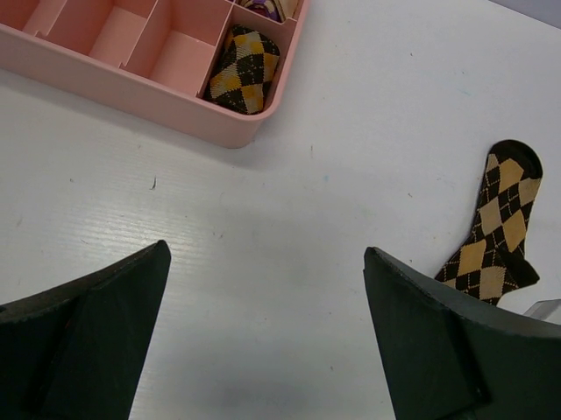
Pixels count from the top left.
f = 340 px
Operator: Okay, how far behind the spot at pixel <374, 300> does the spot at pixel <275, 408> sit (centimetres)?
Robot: about 17.0 centimetres
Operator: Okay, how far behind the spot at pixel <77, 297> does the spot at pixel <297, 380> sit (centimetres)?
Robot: about 22.9 centimetres
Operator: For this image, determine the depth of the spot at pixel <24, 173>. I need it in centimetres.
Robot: about 29.3 centimetres
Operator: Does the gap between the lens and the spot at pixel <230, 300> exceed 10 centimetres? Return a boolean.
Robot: true
